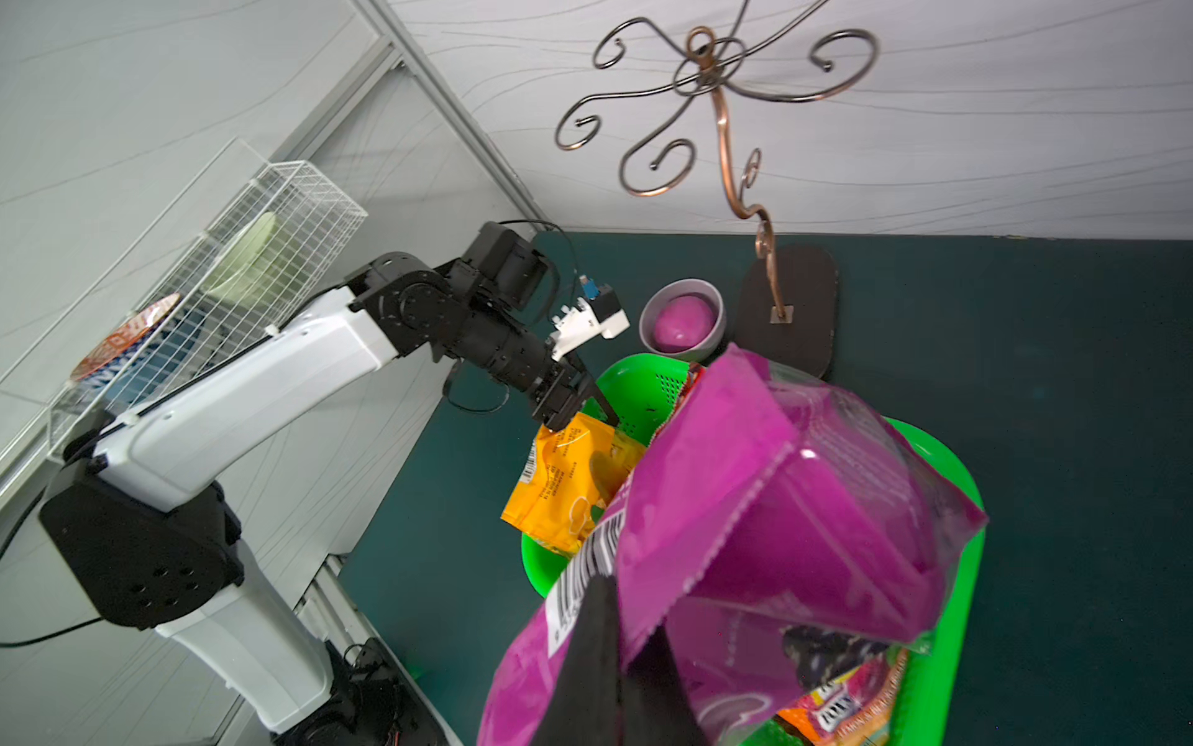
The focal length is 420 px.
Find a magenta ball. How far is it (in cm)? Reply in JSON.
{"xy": [685, 319], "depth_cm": 54.1}
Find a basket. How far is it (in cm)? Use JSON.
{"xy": [640, 384], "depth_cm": 50.1}
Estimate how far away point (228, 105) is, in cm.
55.9
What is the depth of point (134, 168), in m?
0.510
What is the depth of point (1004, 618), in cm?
33.2
